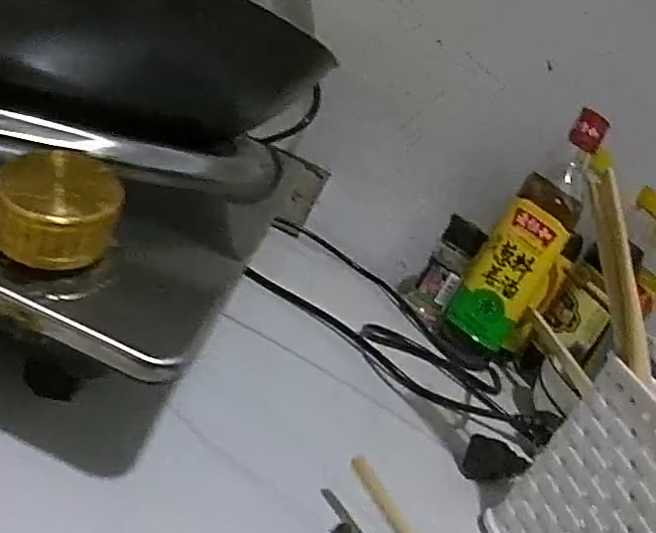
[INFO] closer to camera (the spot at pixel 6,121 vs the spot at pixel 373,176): the spot at pixel 6,121
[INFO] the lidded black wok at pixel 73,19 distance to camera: 22 centimetres
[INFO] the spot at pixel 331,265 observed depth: 61 centimetres
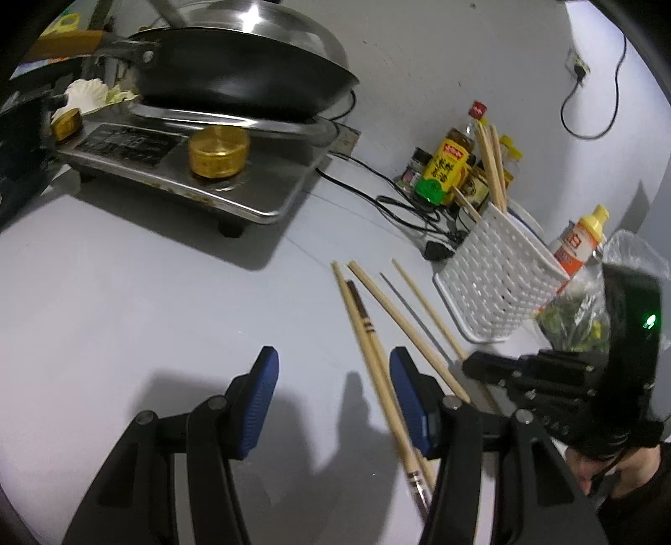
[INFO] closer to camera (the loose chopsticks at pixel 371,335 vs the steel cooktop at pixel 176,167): the steel cooktop
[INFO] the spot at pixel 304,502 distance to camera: 10 centimetres
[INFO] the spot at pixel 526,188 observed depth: 52 centimetres
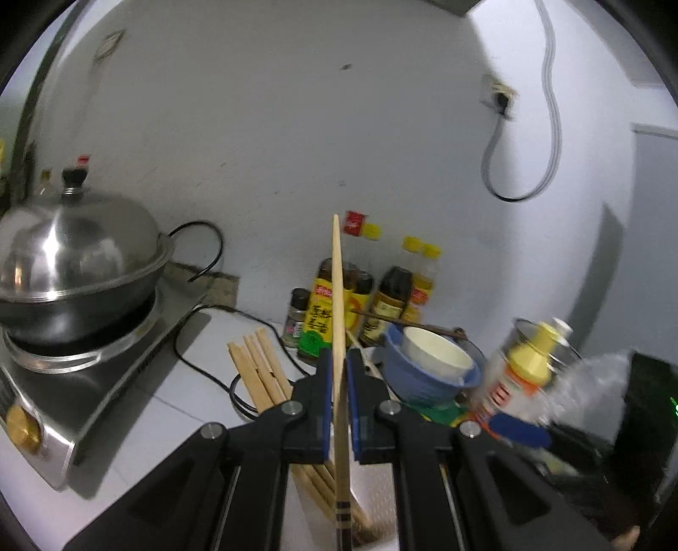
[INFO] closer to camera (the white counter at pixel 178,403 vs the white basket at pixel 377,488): the white basket
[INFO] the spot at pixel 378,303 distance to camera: 47 centimetres
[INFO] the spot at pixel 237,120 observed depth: 39 centimetres
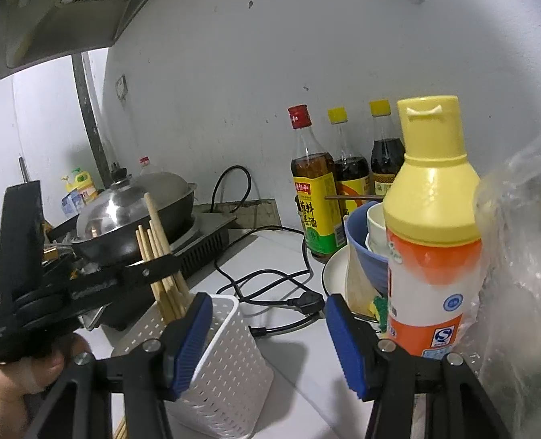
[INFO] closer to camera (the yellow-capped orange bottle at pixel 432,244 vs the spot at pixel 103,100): the yellow-capped orange bottle at pixel 432,244
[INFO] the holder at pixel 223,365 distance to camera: 16 centimetres
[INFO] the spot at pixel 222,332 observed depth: 17 centimetres
